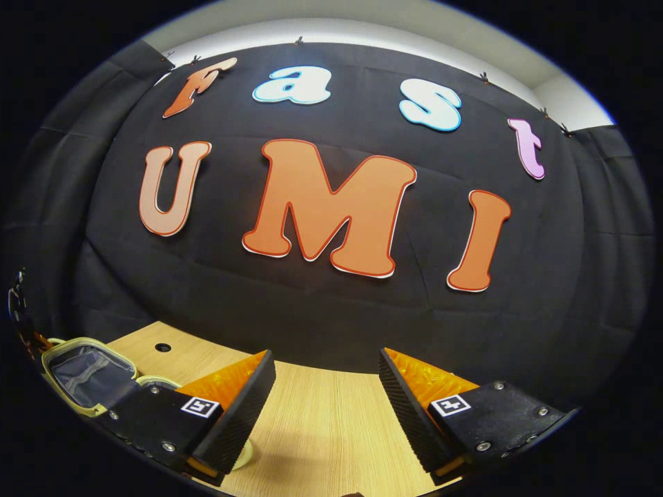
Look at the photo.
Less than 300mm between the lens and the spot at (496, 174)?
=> no
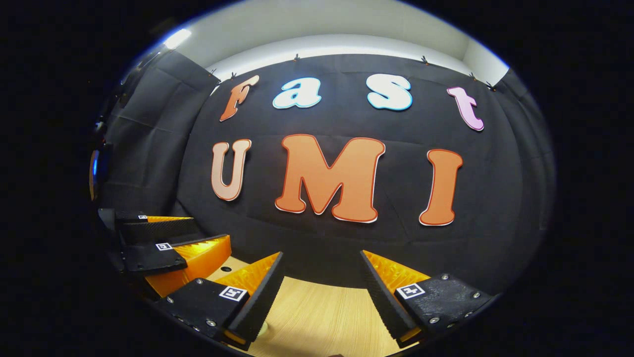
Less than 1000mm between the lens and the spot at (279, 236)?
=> yes
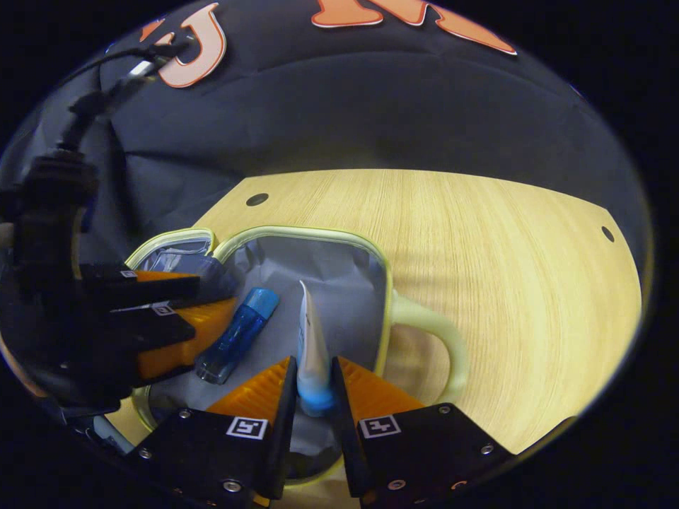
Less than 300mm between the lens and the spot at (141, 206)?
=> no
